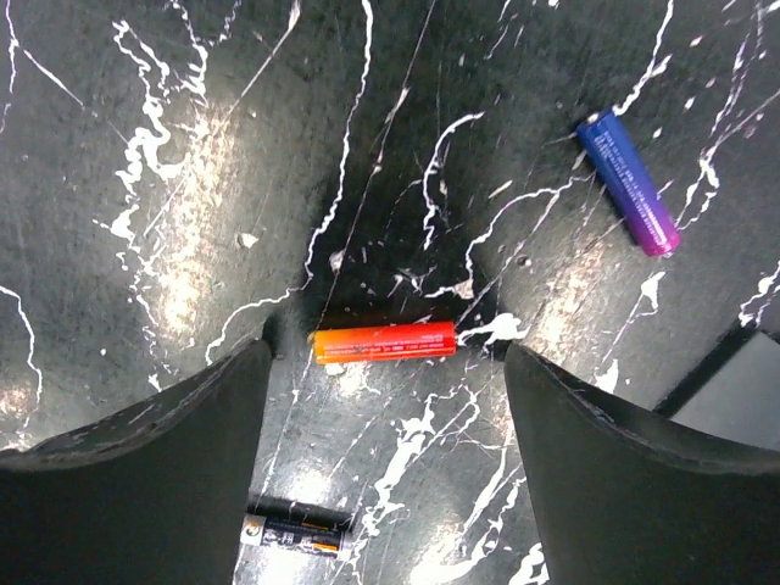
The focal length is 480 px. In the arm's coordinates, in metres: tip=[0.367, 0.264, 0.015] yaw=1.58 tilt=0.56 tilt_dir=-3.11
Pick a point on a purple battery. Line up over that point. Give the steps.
Purple battery: pixel (605, 139)
Spot straight below the gripper: (389, 359)
Error right in the image ~ 0.056 m
Error up in the image ~ 0.065 m
Image right, in the arm's axes = (cos(yaw), sin(yaw)) = (cos(1.58), sin(1.58)) = (-0.009, 1.000)
Image up, in the arm's axes = (-sin(yaw), cos(yaw)) = (-1.000, -0.009)
Move = error right * image right + error up * image up = 0.056 * (-0.009, 1.000) + 0.065 * (-1.000, -0.009) = (-0.066, 0.055) m
Target = tip + move = (0.367, 0.264) + (-0.066, 0.055) = (0.301, 0.319) m
Distance to move = sqrt((-0.066)**2 + 0.055**2) = 0.086 m
Lined up before moving (within 0.02 m)? 0.086 >= 0.02, so no
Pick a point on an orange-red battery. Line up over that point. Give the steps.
Orange-red battery: pixel (423, 340)
Spot straight below the gripper: (389, 359)
Error right in the image ~ 0.010 m
Error up in the image ~ 0.009 m
Image right, in the arm's axes = (cos(yaw), sin(yaw)) = (cos(1.58), sin(1.58)) = (-0.009, 1.000)
Image up, in the arm's axes = (-sin(yaw), cos(yaw)) = (-1.000, -0.009)
Move = error right * image right + error up * image up = 0.010 * (-0.009, 1.000) + 0.009 * (-1.000, -0.009) = (-0.009, 0.010) m
Target = tip + move = (0.367, 0.264) + (-0.009, 0.010) = (0.358, 0.274) m
Distance to move = sqrt((-0.009)**2 + 0.010**2) = 0.013 m
Lined up before moving (within 0.02 m)? 0.013 < 0.02, so yes
